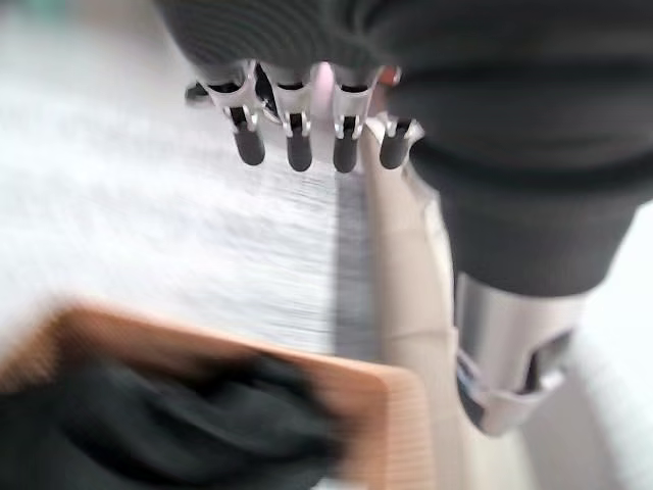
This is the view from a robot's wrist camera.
- Looking at this photo, would you say point <236, 163> is nearer to the camera than point <329, 46>?
= No
- what is distance of point <470, 151> to the camera
[inches] Leave out the unit.
= 2.4
- camera to point <536, 252> distance pls
[inches] Leave out the unit.
= 2.7
